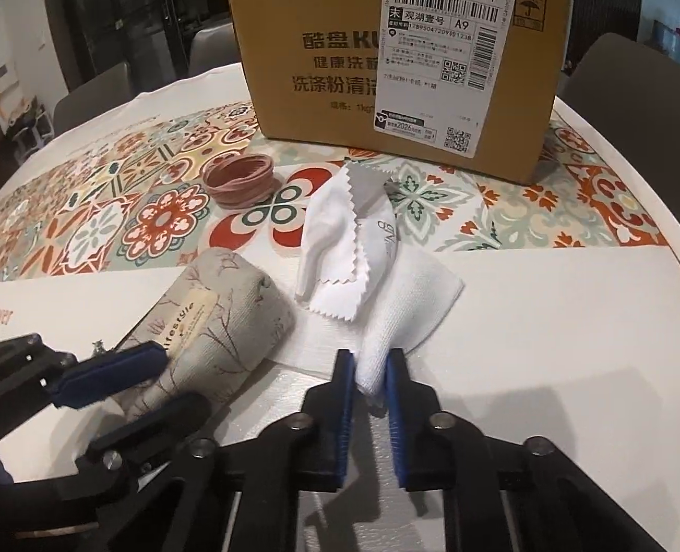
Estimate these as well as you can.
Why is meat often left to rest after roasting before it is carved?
To help it keep its juices

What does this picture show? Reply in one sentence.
A robot gripper pinches a white cloth on a white table with a colorful patterned runner, near a rolled patterned fabric bundle, a pinkish ring-shaped object and a cardboard box.

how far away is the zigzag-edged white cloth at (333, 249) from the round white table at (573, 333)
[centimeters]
Approximately 12.1 cm

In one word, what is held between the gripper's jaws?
Cloth

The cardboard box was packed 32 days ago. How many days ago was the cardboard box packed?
The cardboard box was packed 32 days ago.

